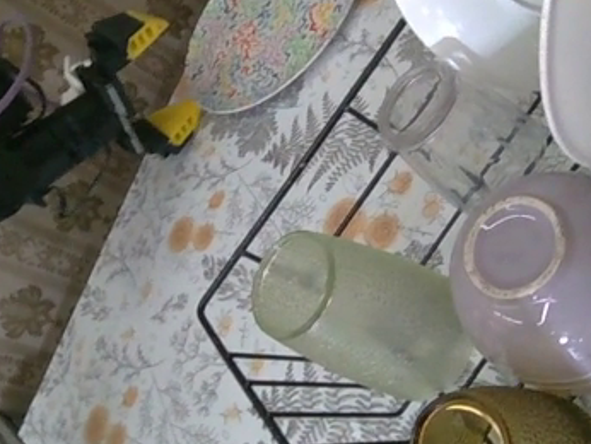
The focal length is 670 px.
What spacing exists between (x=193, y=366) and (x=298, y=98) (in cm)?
26.3

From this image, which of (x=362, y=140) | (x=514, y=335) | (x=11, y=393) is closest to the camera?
(x=514, y=335)

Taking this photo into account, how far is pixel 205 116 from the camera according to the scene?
73.5 centimetres

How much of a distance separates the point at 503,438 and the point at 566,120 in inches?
5.07

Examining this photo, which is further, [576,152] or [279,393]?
[279,393]

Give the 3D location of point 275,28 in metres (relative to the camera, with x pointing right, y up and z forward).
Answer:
(-0.021, 0.206, 0.697)

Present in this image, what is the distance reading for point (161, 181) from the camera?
2.452ft

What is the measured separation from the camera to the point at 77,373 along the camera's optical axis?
717 millimetres

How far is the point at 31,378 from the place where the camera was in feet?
2.739

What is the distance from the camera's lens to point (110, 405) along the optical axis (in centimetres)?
65.3

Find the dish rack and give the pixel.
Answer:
[282,420]

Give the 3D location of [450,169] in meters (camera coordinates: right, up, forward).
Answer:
(0.088, 0.030, 0.380)

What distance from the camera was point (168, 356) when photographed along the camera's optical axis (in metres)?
0.620

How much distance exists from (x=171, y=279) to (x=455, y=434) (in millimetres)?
418

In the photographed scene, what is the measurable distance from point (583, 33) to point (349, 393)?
303 millimetres

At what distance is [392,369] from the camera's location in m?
0.360

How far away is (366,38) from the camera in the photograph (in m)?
0.595

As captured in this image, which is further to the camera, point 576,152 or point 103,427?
point 103,427
